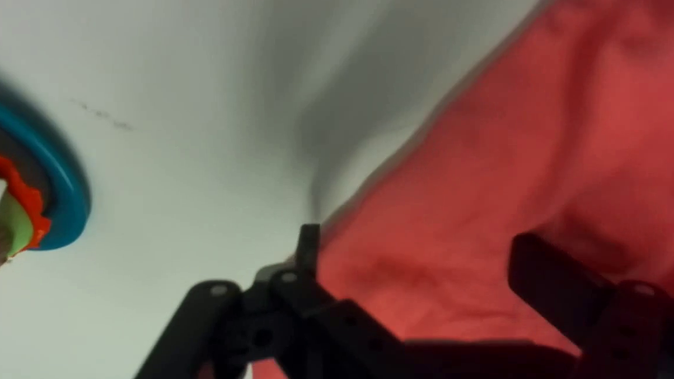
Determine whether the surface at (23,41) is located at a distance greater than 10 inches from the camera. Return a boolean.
False
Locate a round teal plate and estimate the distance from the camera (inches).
(69,193), 6.9 inches
